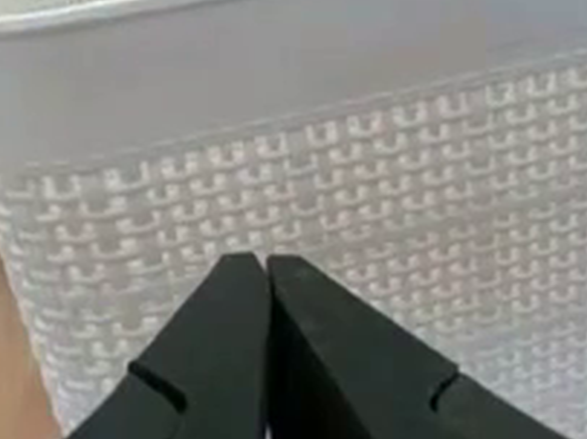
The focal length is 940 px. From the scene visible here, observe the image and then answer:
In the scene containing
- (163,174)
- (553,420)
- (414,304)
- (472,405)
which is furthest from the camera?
(553,420)

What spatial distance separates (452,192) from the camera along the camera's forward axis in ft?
0.538

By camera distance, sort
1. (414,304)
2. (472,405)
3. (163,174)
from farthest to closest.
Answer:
(414,304), (163,174), (472,405)

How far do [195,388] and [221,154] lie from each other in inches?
3.14

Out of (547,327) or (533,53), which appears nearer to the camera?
(533,53)

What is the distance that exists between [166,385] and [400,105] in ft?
0.298

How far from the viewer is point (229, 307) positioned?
0.088 metres

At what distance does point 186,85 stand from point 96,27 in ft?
0.055

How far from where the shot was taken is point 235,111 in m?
0.145

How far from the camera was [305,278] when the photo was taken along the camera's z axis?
3.78 inches

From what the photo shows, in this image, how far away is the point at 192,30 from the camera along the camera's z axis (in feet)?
0.447

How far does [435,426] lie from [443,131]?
9.6 centimetres

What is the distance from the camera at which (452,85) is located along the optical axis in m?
0.154

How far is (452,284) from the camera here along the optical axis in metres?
0.173

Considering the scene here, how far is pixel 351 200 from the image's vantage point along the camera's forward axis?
0.158 meters

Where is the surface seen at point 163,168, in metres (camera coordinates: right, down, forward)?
(-0.021, -0.008, 0.146)

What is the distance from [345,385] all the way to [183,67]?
0.077 m

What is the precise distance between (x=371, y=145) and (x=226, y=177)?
2.4 cm

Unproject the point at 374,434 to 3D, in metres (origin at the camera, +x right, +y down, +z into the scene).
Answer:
(0.005, 0.014, 0.066)

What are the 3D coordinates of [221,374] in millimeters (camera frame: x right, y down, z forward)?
(-6, 12, 74)

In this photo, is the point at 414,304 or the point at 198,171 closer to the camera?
the point at 198,171

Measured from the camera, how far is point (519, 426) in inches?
2.67

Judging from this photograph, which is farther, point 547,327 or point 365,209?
point 547,327
